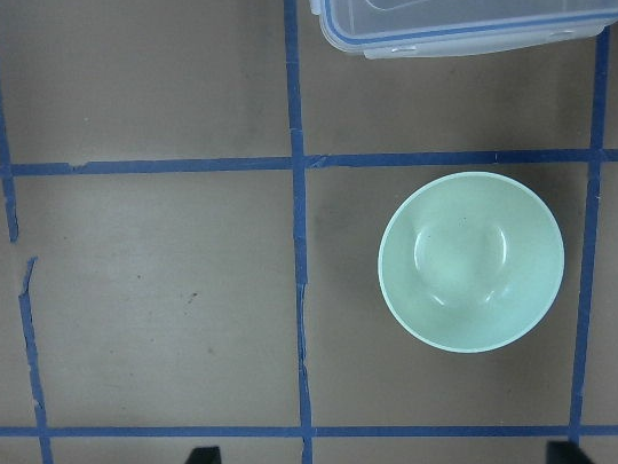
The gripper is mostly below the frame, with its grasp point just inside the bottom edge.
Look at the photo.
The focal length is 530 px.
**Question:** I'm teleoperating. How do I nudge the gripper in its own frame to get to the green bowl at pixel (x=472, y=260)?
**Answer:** 96 mm right, 29 mm up and 286 mm forward from the fingertips.

